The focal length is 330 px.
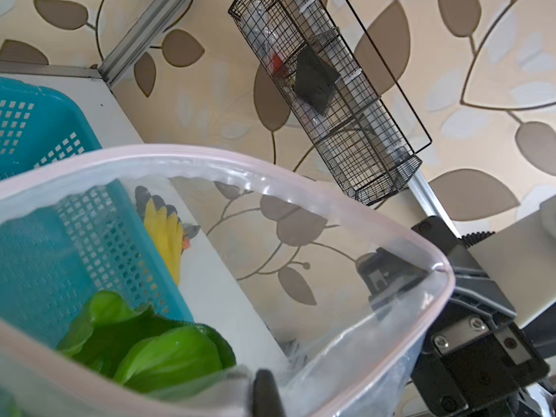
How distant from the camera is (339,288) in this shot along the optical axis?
2.474ft

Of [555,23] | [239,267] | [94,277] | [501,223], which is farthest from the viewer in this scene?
[239,267]

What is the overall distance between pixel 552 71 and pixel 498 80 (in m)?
0.075

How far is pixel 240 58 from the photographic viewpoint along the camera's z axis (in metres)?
0.662

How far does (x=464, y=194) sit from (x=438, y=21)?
0.288m

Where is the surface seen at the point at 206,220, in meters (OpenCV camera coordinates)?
(-0.175, 0.027, 0.779)

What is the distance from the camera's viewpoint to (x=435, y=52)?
1.921 feet

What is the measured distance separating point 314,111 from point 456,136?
0.886 ft

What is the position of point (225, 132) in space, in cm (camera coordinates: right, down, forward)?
(-11.7, -15.6, 71.1)

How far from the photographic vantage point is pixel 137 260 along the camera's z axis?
408 mm

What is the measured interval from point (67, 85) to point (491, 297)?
676 mm

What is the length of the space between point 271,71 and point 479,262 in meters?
0.394

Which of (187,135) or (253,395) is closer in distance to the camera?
(253,395)

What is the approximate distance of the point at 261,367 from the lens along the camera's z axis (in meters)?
0.649

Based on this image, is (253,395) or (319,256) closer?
(253,395)

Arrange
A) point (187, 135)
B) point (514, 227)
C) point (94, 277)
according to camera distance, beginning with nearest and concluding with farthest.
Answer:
point (514, 227)
point (94, 277)
point (187, 135)

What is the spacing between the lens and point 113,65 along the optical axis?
685 mm

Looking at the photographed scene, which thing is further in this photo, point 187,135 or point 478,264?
point 187,135

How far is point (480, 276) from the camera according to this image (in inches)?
8.17

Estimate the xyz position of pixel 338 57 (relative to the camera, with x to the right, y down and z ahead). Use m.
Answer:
(0.106, -0.253, 0.594)

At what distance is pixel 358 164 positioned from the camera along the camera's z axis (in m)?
0.604

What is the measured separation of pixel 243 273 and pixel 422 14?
0.603 meters

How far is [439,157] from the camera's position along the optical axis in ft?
2.063
